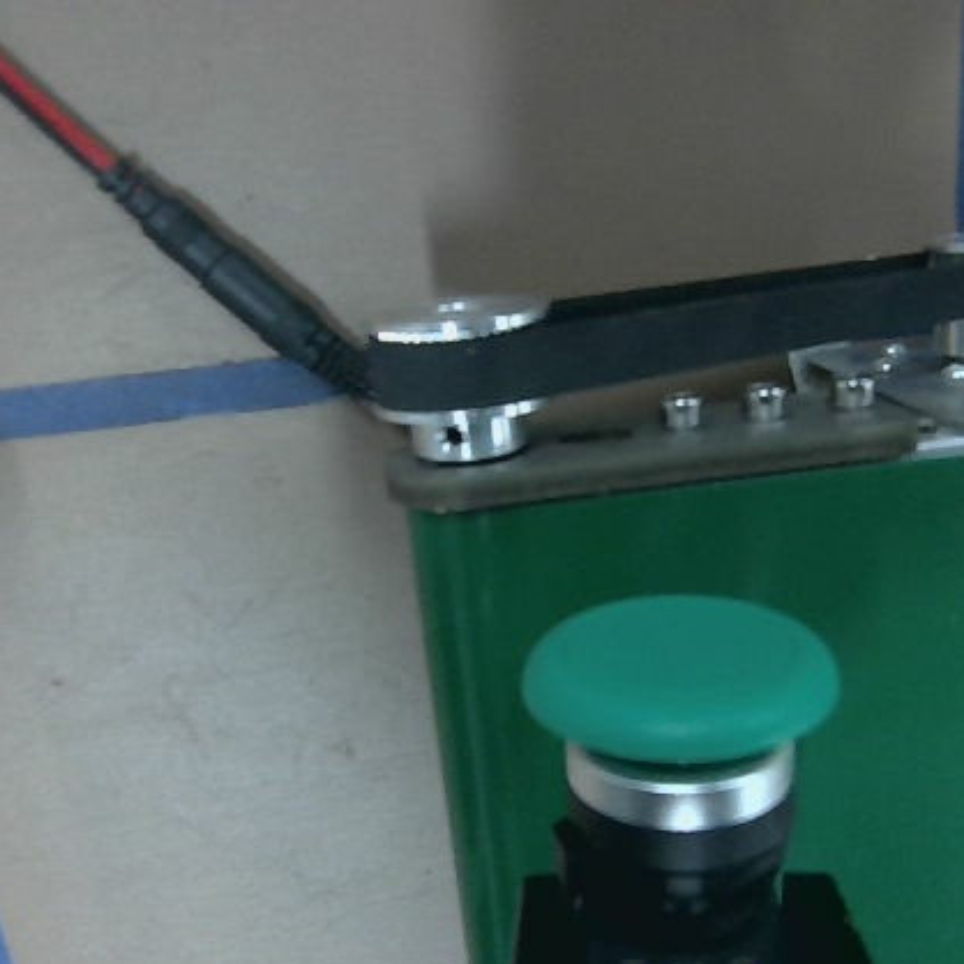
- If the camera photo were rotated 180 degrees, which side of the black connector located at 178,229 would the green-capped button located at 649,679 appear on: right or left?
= left
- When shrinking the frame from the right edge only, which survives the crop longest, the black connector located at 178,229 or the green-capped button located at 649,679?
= the black connector
